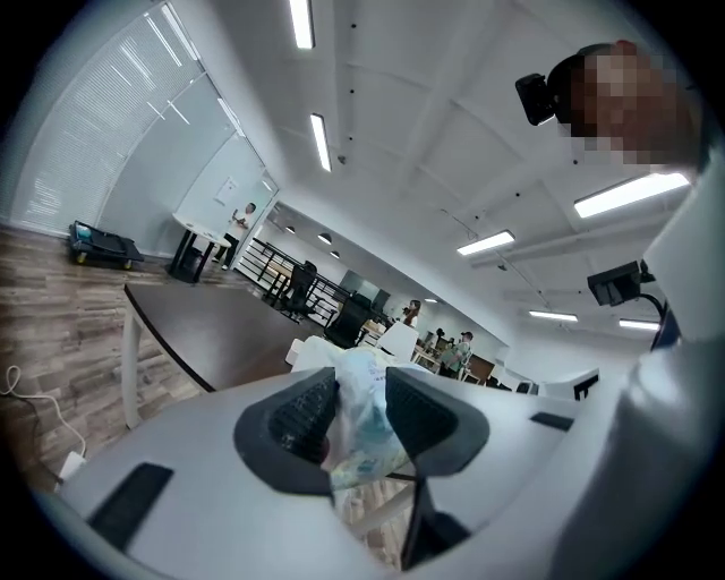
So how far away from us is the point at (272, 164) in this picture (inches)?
Estimated at 113.8 inches.

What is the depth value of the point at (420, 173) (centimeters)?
I'd say 284.4 centimeters.

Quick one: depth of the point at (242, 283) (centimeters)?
About 331.1 centimeters from the camera.

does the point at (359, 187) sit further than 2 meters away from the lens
Yes

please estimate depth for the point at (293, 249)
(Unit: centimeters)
569.2 centimeters or so.

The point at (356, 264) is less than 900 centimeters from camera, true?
Yes

